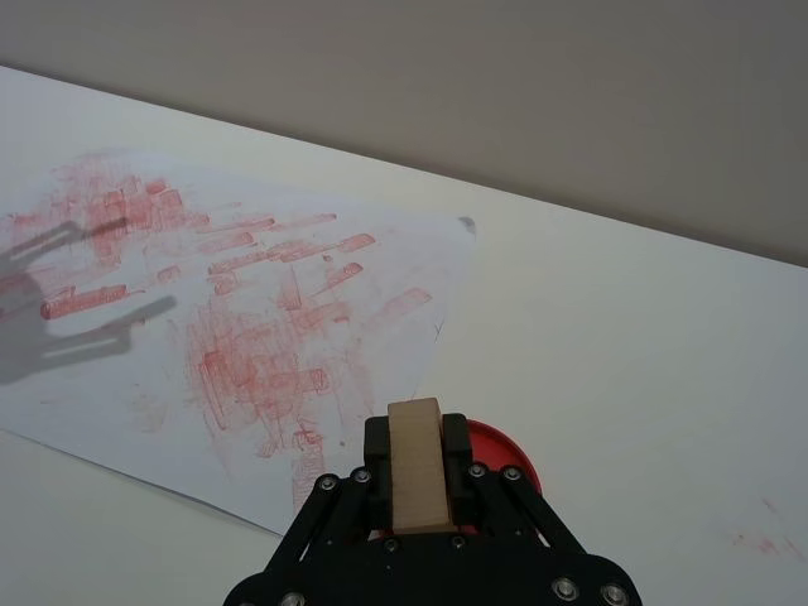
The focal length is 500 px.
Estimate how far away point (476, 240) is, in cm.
29.6
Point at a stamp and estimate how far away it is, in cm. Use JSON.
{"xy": [417, 470], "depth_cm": 15.4}
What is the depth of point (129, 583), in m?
0.181
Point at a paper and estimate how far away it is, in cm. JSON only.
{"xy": [251, 289], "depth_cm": 27.3}
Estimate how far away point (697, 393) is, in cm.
22.8
